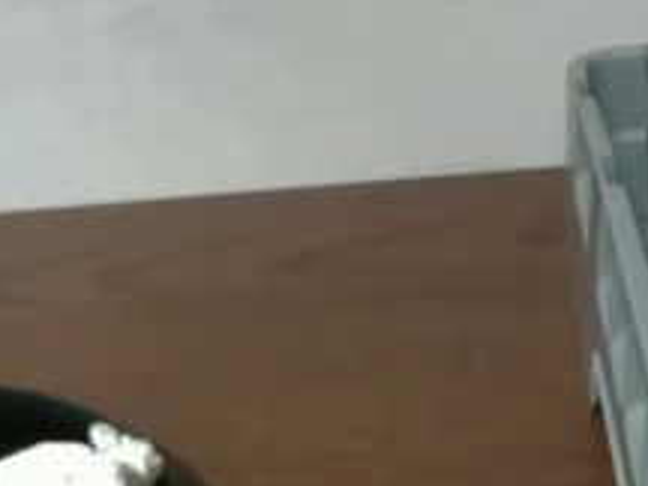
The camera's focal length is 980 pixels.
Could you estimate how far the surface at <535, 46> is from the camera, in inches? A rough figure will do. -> 23 in.
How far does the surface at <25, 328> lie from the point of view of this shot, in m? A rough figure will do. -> 0.53 m.
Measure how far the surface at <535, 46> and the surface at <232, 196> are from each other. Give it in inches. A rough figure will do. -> 8 in.
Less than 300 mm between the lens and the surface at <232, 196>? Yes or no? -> No.
